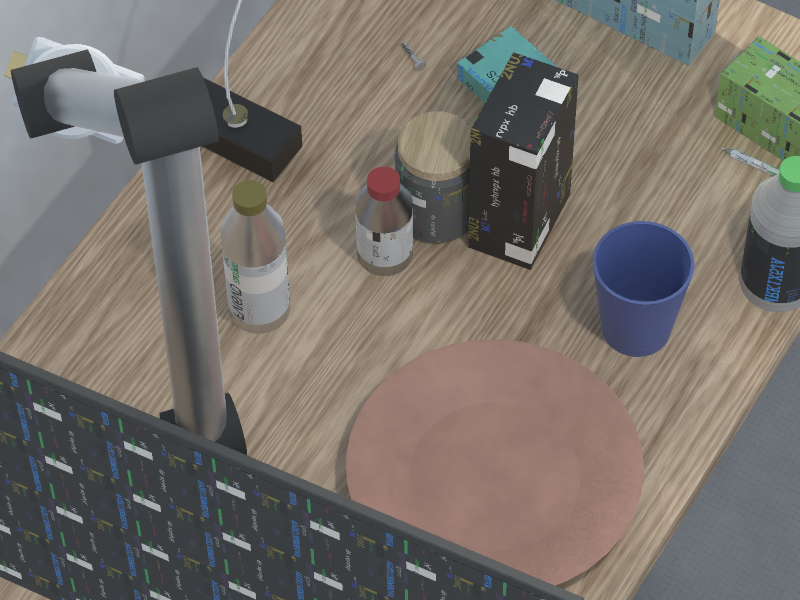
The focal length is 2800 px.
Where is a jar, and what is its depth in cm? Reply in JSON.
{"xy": [436, 174], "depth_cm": 255.3}
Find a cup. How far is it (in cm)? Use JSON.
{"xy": [643, 277], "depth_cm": 257.7}
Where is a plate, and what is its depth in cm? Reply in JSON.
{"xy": [501, 455], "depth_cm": 250.9}
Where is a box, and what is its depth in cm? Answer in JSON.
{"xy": [521, 160], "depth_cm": 249.3}
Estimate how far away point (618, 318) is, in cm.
251.4
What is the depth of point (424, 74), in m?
2.758
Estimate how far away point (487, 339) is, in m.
2.583
